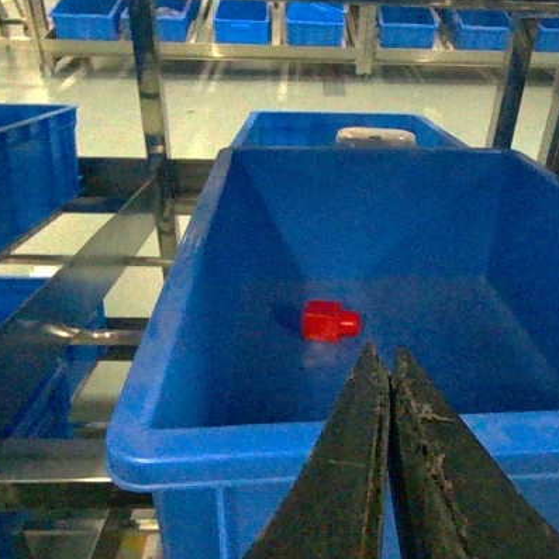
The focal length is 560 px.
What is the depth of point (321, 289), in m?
0.694
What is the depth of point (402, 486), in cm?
8.4
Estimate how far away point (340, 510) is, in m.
0.064
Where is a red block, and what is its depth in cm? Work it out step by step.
Location: (331, 320)
Edge pixels: (302, 321), (361, 321)
Size in the image = 361 − 302 = 59 px
Physical size ≈ 6.2 cm
Depth = focal length × physical size ÷ size in the image = 560 × 6.2 ÷ 59 = 58.8 cm
